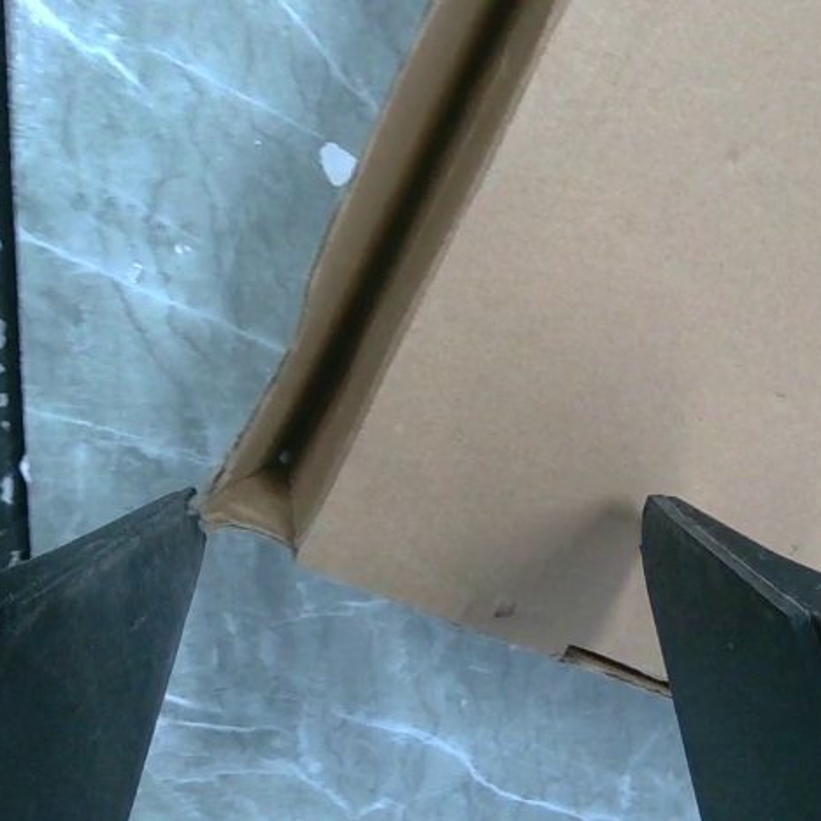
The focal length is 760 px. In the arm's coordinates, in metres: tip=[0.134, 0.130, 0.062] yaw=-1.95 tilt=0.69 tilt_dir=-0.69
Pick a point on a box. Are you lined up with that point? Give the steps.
Box: pixel (749, 267)
Spot straight below the gripper: (421, 512)
Gap right in the image ≈ 0.065 m
Gap up in the image ≈ 0.047 m
Image right, in the arm's axes = (cos(yaw), sin(yaw)) = (cos(-1.95), sin(-1.95)) = (-0.370, -0.929)
Image up, in the arm's axes = (-sin(yaw), cos(yaw)) = (0.929, -0.370)
Move = gap right × image right + gap up × image up = 0.065 × (-0.370, -0.929) + 0.047 × (0.929, -0.370) = (0.020, -0.078) m
New position = tip + move = (0.134, 0.130) + (0.020, -0.078) = (0.154, 0.052) m
Length of the move = √(0.020² + (-0.078)²) = 0.081 m
Lined up (within 0.02 m)? 0.081 ≥ 0.02, so no
